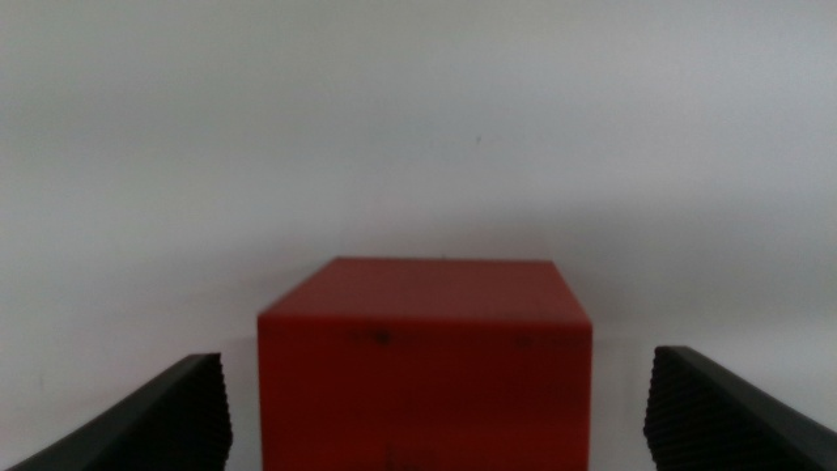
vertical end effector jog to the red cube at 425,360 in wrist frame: 20 mm up
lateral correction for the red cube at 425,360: 4 mm left
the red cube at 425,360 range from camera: 96 mm
